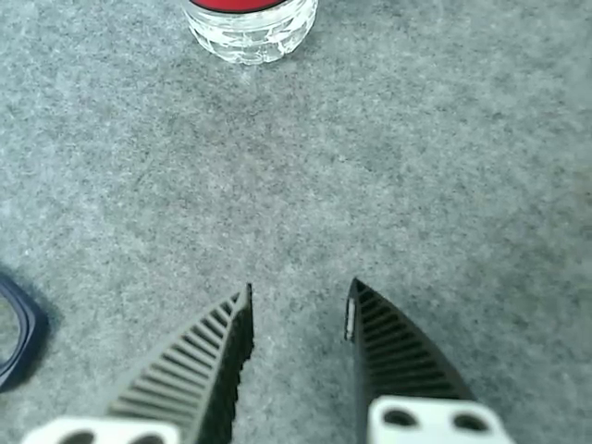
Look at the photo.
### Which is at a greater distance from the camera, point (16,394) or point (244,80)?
point (244,80)

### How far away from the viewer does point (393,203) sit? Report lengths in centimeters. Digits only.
16

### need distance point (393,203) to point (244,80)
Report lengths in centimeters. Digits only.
8

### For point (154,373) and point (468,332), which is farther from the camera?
point (468,332)

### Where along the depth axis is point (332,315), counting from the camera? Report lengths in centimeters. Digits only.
15

